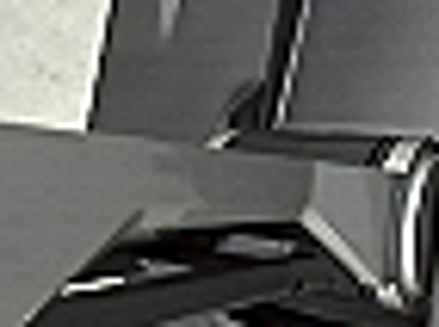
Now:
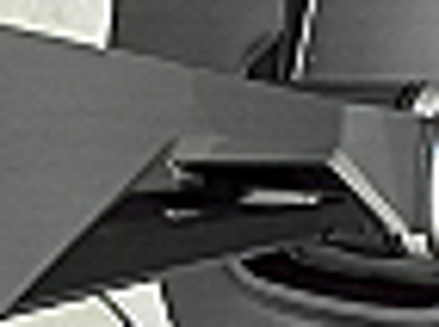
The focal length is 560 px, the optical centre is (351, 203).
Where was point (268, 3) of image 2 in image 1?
[252, 54]
